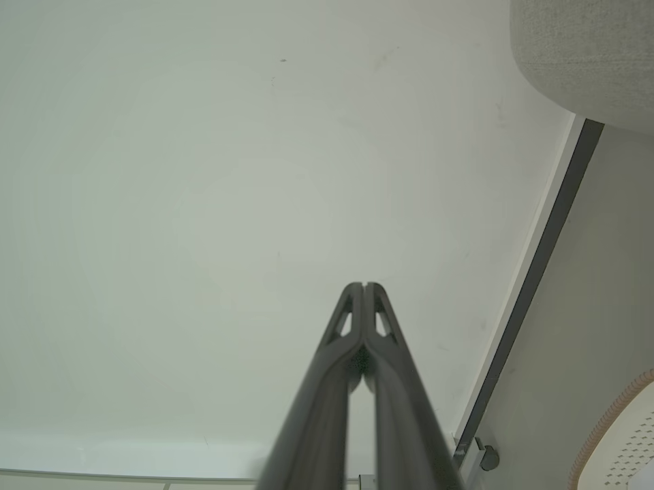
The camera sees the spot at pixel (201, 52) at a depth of 22.4in.
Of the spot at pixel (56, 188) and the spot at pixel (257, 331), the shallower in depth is the spot at pixel (56, 188).
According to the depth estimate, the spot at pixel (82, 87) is 23.6in from the camera.
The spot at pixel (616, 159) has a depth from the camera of 21.4in.
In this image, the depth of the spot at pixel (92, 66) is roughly 23.1in.
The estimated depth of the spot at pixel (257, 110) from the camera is 23.8in.
